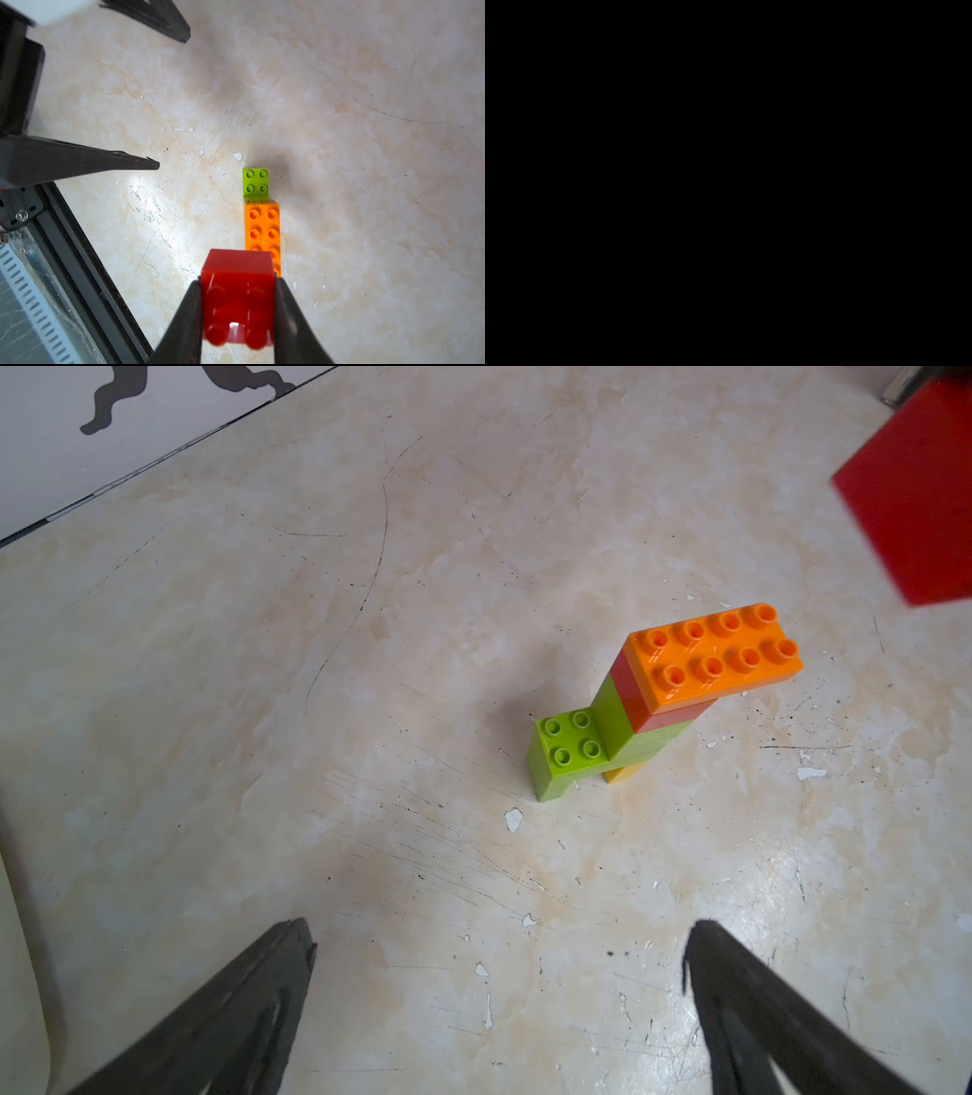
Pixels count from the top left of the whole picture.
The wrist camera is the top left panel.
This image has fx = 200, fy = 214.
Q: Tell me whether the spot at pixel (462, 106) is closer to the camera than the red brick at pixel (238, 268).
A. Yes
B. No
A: B
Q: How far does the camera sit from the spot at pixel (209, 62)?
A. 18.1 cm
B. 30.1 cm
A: B
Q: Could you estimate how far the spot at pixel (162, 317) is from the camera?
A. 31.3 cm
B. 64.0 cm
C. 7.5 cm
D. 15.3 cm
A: A
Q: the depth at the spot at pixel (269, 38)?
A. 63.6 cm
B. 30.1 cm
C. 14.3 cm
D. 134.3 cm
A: B
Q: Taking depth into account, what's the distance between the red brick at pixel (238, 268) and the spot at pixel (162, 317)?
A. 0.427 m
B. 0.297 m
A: B
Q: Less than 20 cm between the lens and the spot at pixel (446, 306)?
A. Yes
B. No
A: B
